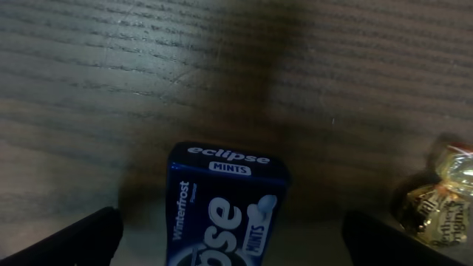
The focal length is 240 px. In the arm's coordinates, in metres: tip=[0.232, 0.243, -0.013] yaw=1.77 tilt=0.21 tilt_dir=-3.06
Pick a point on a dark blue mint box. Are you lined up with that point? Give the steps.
Dark blue mint box: at (221, 214)
Going straight down, the gripper lands at: (235, 209)
Offset right in the image: about -0.006 m
Offset up in the image: about 0.011 m, after correcting for the viewing angle (in raw pixels, the point is below the landing spot)
Image right, in the arm's axes = (cos(yaw), sin(yaw)) = (cos(1.77), sin(1.77)) = (-0.198, 0.980)
Image up, in the arm's axes = (-sin(yaw), cos(yaw)) = (-0.980, -0.198)
Move = offset right * image right + offset up * image up = -0.006 * (-0.198, 0.980) + 0.011 * (-0.980, -0.198) = (-0.010, -0.008) m
New position = tip + move = (0.232, 0.243) + (-0.010, -0.008) = (0.222, 0.235) m
Length of the move = sqrt((-0.010)^2 + (-0.008)^2) = 0.013 m
Lined up (within 0.02 m)? 0.013 < 0.02, so yes
